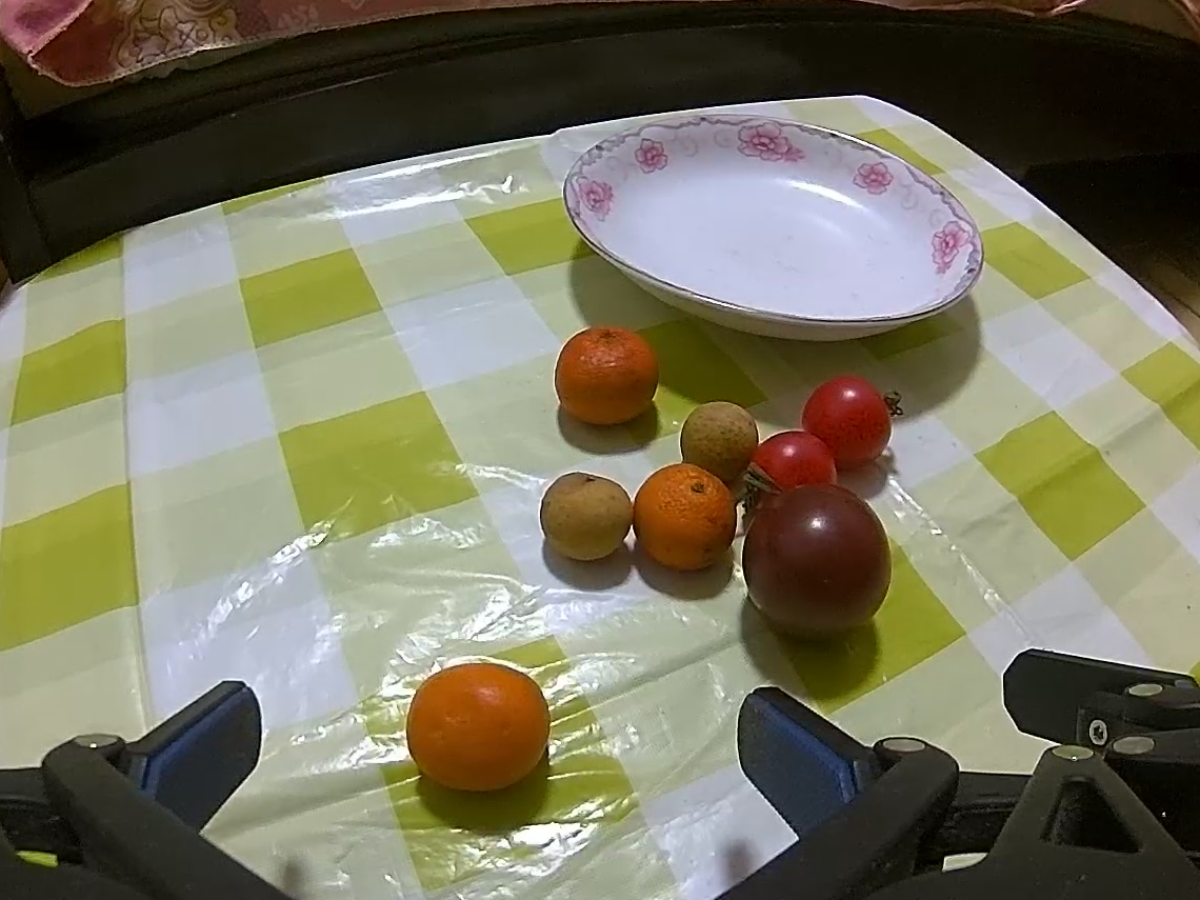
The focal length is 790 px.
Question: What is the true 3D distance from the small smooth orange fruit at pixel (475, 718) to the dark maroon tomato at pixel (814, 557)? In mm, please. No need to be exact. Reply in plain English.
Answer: The estimated distance from the dark maroon tomato at pixel (814, 557) to the small smooth orange fruit at pixel (475, 718) is 90 millimeters.

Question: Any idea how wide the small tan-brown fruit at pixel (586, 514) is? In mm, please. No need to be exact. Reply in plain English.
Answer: The estimated width of the small tan-brown fruit at pixel (586, 514) is 25 millimeters.

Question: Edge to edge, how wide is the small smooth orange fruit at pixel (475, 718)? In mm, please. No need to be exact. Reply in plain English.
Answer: The width of the small smooth orange fruit at pixel (475, 718) is 32 millimeters.

